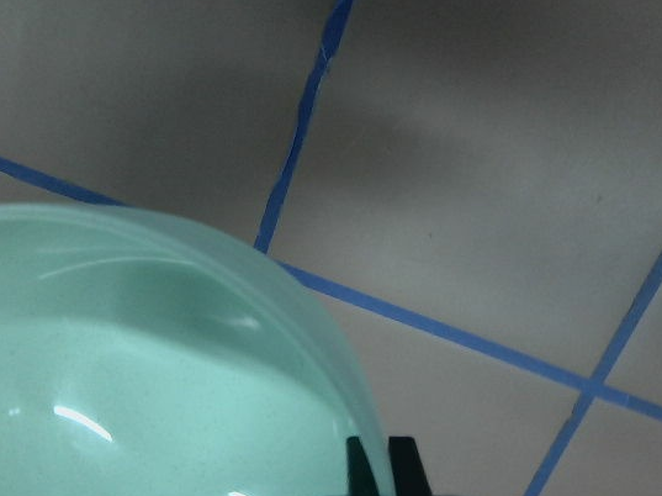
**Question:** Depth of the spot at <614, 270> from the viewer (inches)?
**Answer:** Somewhere near 13.8 in.

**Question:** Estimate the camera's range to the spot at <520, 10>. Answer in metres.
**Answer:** It's roughly 0.317 m from the lens.

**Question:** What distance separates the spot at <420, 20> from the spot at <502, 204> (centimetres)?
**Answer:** Straight line: 11.6 cm.

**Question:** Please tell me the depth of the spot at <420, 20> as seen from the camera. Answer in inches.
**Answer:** Roughly 12.7 in from the viewpoint.

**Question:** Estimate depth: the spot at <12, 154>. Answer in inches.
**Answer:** It's 14.4 in away.

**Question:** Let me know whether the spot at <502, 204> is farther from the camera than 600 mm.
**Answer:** No

